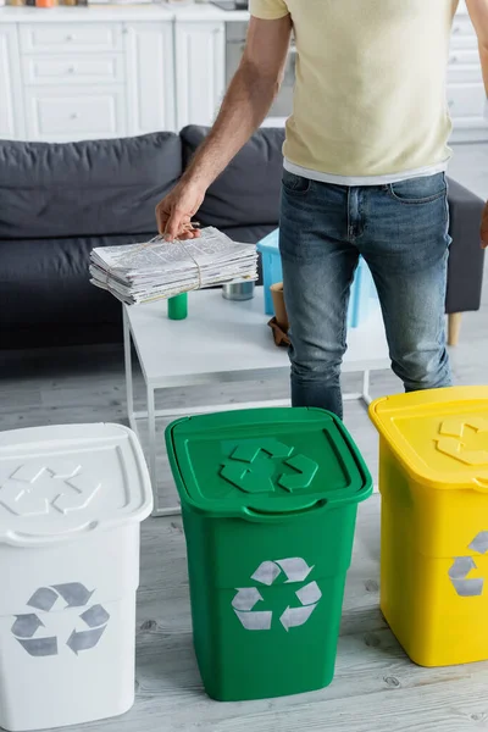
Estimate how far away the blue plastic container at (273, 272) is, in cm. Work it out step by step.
Endpoints: (262, 278), (372, 278)
Physical size: about 28.7 cm
Size in the image = 372 - 262 = 110 px
Focal length: about 950 px
Distance = focal length * physical size / size in the image = 950 * 28.7 / 110 = 247.9 cm
